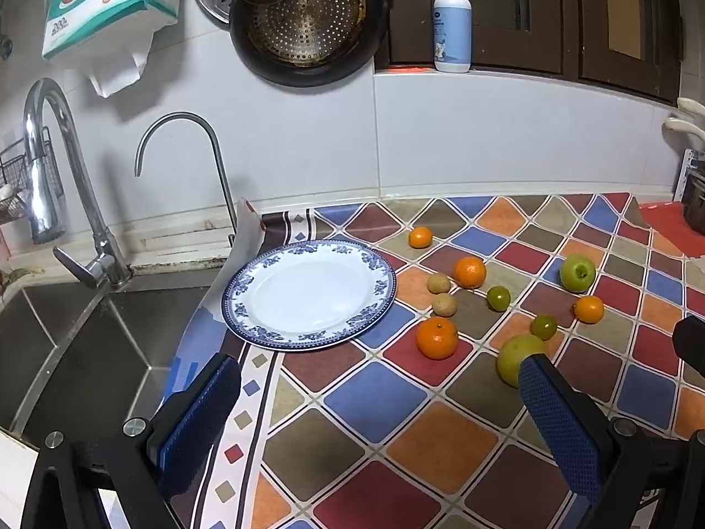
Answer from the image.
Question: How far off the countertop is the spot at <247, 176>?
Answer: 103 mm

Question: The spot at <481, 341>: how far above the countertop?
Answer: 0 mm

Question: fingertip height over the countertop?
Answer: 157 mm

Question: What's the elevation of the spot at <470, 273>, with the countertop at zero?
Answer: 27 mm

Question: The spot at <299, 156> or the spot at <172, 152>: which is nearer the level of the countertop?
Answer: The spot at <299, 156>

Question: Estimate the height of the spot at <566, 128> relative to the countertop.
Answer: 163 mm

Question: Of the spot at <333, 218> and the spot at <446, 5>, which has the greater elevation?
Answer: The spot at <446, 5>

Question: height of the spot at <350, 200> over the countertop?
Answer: 45 mm

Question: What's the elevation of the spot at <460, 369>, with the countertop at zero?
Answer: 0 mm

